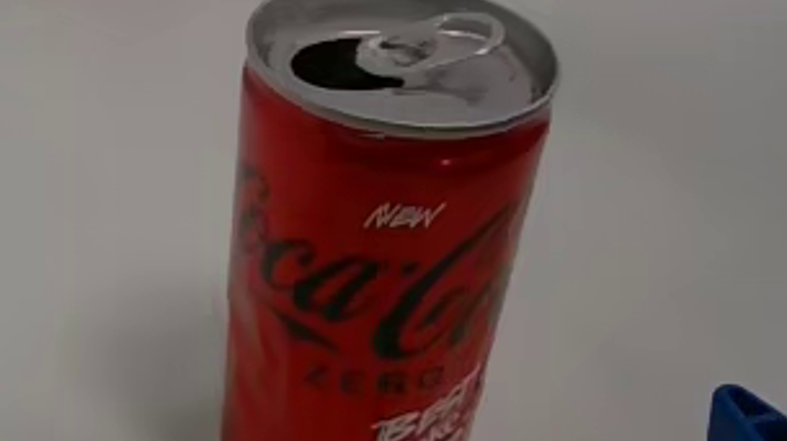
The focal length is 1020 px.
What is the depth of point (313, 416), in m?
0.181
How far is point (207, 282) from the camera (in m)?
0.266
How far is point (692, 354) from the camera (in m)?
0.260
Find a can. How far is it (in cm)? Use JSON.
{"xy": [383, 176], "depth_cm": 15.1}
